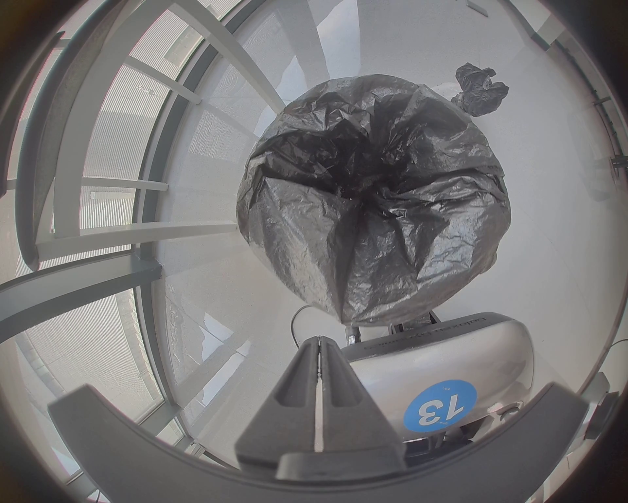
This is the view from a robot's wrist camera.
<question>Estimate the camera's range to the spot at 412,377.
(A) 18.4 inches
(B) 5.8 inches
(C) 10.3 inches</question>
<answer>B</answer>
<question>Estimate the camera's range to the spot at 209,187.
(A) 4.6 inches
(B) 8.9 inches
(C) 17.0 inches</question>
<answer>C</answer>
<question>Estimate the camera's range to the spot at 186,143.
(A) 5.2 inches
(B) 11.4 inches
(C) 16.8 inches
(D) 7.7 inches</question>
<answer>C</answer>
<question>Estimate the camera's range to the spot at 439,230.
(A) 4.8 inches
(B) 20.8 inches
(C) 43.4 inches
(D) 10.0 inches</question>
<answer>A</answer>
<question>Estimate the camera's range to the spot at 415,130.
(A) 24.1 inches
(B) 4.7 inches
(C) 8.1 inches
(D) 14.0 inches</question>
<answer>B</answer>
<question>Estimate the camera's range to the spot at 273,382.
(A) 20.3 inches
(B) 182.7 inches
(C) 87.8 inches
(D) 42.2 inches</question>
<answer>A</answer>
